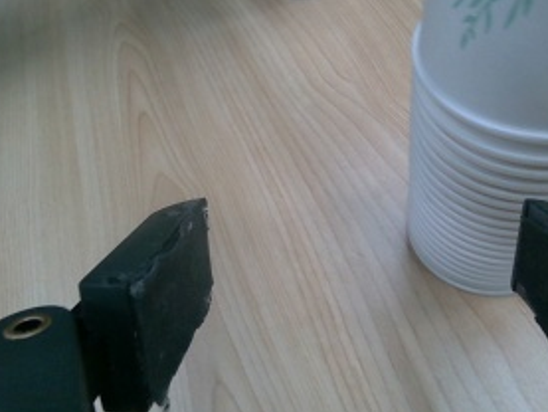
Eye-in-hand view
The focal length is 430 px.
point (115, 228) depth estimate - 25.0 centimeters
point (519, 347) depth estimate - 16.3 centimeters
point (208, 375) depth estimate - 19.2 centimeters
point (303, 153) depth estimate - 24.6 centimeters
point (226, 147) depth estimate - 26.3 centimeters
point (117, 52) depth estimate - 34.5 centimeters
